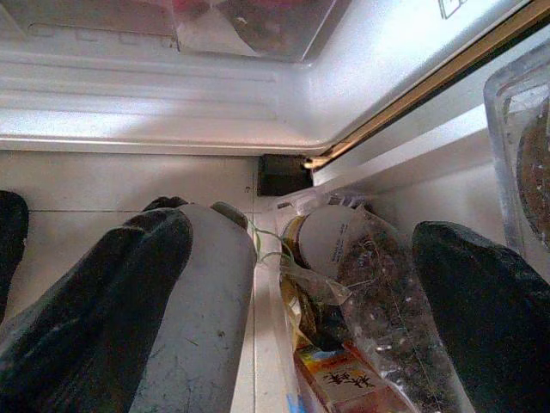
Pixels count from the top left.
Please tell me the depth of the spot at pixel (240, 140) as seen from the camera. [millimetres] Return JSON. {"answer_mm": 475}
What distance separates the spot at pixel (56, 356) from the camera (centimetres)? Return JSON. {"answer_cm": 5.3}
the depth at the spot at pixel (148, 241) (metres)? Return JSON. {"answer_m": 0.075}
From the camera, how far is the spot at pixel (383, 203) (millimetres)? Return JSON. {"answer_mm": 376}
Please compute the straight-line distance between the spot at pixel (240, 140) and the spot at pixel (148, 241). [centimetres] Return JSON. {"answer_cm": 41.1}
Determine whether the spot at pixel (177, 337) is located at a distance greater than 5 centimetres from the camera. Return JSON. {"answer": true}
